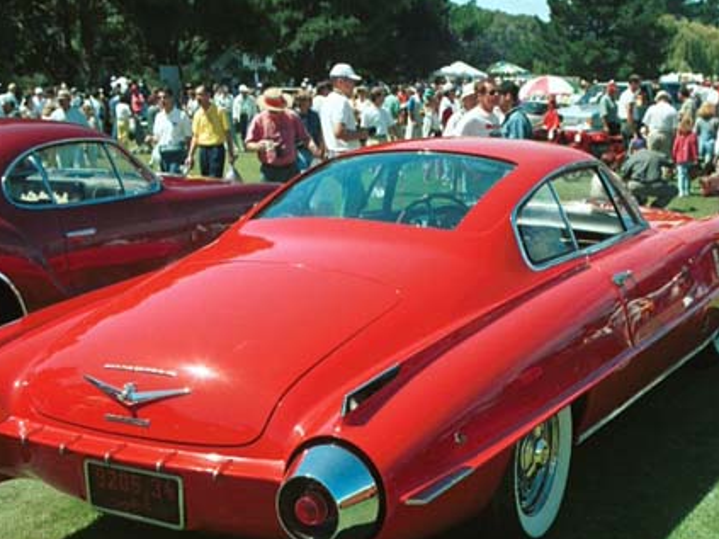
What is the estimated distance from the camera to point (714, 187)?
799 centimetres

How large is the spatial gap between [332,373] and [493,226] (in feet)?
3.94

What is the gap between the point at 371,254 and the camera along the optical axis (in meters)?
4.12

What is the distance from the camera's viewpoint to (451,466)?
3.05 m

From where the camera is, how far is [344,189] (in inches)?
187

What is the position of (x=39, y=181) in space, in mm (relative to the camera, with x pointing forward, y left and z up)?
(6607, 2019, 558)

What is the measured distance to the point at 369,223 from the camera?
445cm

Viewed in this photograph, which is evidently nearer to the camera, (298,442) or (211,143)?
(298,442)

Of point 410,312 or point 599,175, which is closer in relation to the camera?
point 410,312

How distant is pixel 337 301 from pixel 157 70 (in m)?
51.9

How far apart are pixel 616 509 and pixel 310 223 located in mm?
1784

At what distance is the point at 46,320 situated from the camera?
13.9 feet

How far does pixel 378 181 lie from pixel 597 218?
1199 mm

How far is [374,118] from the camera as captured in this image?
14150 mm

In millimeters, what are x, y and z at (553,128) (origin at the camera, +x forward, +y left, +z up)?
(18369, -3502, 2551)

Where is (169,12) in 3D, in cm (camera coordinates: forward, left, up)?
(4710, 859, 1161)

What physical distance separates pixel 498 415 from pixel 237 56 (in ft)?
202

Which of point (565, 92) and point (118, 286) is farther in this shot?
point (565, 92)

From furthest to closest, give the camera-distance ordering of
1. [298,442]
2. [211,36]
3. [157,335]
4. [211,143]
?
[211,36], [211,143], [157,335], [298,442]

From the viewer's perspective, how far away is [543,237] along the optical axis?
4.44m

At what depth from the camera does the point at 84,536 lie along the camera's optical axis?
4054 millimetres

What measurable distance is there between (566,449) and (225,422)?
1408 mm

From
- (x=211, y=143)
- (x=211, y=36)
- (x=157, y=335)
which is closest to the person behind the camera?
(x=157, y=335)
